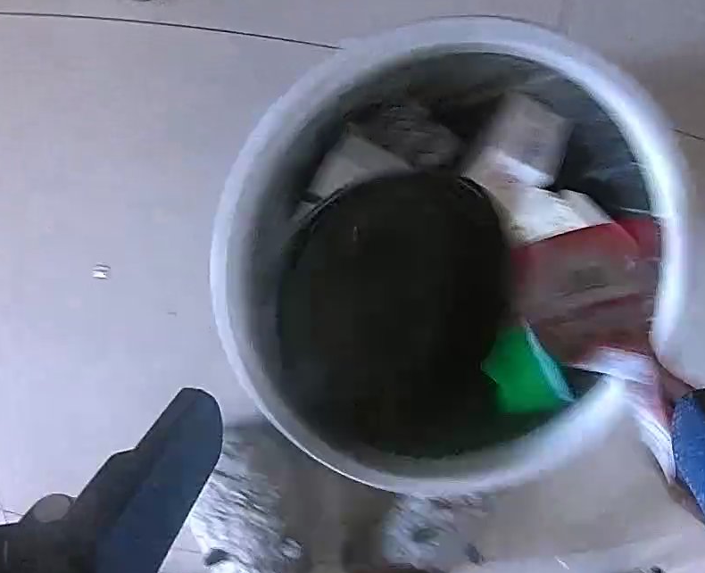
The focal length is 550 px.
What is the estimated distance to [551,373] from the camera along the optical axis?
0.979 feet

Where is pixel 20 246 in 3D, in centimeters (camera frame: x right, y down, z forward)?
(-35.2, -3.2, 49.8)

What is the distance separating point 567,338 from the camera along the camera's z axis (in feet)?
0.950

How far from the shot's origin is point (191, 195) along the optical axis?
50.3cm

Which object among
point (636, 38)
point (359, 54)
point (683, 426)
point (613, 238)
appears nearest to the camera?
point (683, 426)

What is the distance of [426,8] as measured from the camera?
469mm

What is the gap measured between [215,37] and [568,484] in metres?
0.678

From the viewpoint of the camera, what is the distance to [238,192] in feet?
0.788

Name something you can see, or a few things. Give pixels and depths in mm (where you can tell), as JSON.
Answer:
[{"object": "white trash bin", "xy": [243, 252], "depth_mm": 249}, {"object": "black cup lid", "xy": [393, 287]}]

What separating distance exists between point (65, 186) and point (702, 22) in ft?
2.381

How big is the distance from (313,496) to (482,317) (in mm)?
384

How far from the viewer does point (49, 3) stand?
1.408ft

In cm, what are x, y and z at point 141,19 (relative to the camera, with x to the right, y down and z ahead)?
(-20.9, -24.3, 44.7)

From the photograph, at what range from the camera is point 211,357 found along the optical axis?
1.818 ft

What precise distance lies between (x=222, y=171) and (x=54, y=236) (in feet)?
0.632

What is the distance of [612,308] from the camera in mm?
285

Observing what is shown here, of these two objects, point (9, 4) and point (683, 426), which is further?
point (9, 4)

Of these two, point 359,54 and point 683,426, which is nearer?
point 683,426
